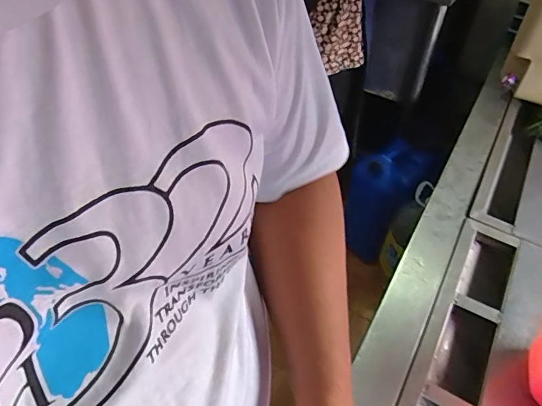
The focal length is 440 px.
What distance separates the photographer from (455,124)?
1.349m

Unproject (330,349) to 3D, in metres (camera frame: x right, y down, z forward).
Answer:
(0.045, 0.110, 0.336)

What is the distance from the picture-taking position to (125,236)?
0.208 metres

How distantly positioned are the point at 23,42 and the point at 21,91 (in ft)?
0.058

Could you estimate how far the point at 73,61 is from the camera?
16.9 cm

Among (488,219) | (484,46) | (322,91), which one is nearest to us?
(322,91)

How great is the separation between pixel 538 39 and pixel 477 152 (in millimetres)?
320

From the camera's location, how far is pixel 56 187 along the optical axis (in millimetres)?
182

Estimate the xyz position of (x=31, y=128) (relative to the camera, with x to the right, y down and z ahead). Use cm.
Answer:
(-9.1, -2.9, 16.9)

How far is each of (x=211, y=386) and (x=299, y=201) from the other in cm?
15.7

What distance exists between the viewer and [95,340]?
0.237 metres

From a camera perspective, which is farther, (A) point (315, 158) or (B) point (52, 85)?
(A) point (315, 158)

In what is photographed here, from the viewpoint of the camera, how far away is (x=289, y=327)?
1.173 feet

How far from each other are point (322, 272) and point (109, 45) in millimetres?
246

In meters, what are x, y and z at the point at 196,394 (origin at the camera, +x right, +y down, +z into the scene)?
(-0.045, 0.117, 0.279)

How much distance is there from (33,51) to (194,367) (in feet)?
0.657

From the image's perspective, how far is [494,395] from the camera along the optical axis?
64.8 centimetres

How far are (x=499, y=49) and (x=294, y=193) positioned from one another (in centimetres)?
128.2

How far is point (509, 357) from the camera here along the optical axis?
2.244 ft

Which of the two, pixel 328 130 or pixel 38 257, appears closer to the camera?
pixel 38 257

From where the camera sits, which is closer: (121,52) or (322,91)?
(121,52)

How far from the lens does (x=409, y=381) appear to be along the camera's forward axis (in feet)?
2.157

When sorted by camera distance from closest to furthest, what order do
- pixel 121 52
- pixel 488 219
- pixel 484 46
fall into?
pixel 121 52 < pixel 488 219 < pixel 484 46
